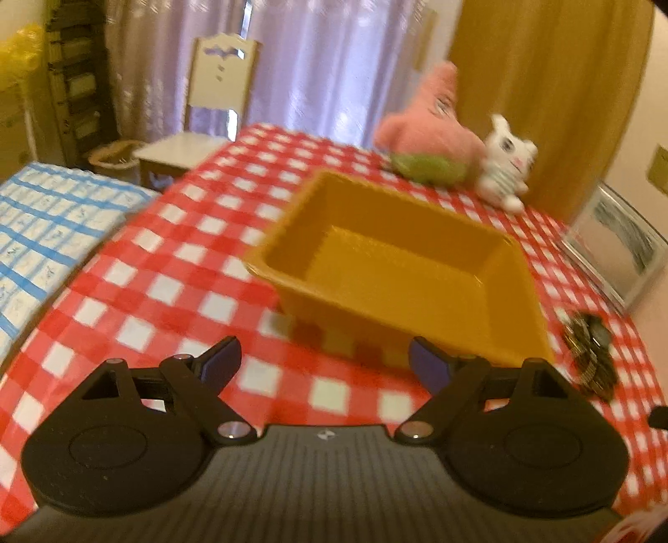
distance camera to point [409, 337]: 223mm
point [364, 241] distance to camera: 374mm
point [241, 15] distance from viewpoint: 1073mm
